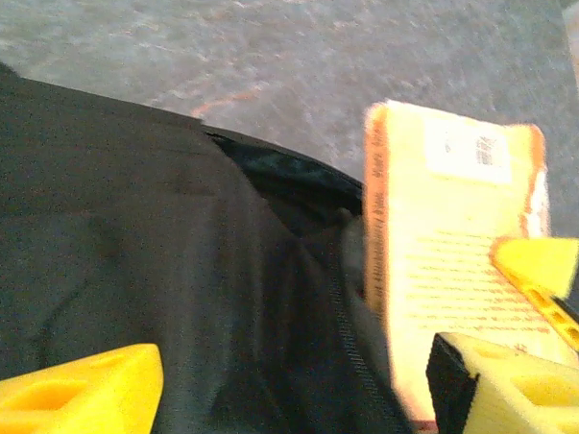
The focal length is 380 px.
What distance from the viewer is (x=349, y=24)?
458mm

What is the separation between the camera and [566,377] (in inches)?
2.70

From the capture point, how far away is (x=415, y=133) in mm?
207

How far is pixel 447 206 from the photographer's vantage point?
0.673 ft

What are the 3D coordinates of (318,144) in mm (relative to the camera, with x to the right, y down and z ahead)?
(32, -80, 418)

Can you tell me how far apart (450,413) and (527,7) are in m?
0.745

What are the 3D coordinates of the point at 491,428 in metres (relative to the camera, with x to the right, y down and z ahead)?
(0.036, 0.038, 0.067)

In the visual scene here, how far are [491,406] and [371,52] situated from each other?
0.470 meters

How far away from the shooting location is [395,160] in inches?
7.87

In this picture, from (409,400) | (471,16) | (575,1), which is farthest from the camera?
(575,1)

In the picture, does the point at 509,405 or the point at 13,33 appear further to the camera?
the point at 13,33

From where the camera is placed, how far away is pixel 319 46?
43.6 cm

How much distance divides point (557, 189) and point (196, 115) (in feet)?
1.801

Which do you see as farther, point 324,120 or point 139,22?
point 324,120

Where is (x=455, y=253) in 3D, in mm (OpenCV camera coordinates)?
(89, 19, 200)

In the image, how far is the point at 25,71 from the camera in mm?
316

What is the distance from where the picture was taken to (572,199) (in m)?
0.588

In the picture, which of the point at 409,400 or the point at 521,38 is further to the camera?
the point at 521,38

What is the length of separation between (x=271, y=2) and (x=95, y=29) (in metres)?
0.188

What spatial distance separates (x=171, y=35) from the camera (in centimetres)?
36.9

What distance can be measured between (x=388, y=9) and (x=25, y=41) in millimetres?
412

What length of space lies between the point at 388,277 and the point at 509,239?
0.265 feet

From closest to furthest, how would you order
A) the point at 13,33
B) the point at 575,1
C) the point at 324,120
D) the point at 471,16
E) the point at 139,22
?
the point at 13,33 → the point at 139,22 → the point at 324,120 → the point at 471,16 → the point at 575,1
